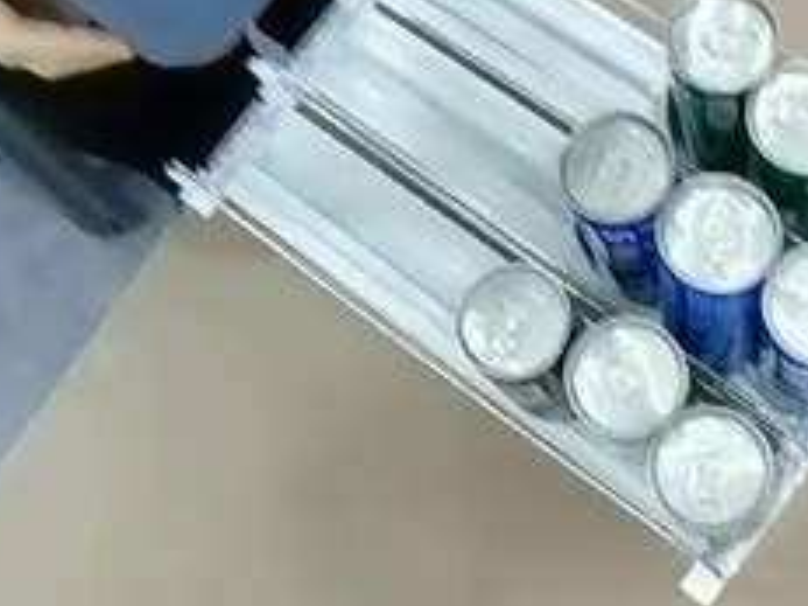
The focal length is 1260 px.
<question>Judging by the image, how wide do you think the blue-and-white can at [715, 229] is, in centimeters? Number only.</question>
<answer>4.5</answer>
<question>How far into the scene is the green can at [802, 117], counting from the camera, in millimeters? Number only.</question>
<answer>519</answer>
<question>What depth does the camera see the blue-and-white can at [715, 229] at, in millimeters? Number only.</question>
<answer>518</answer>
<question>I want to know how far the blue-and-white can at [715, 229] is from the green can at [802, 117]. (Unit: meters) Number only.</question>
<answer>0.063</answer>
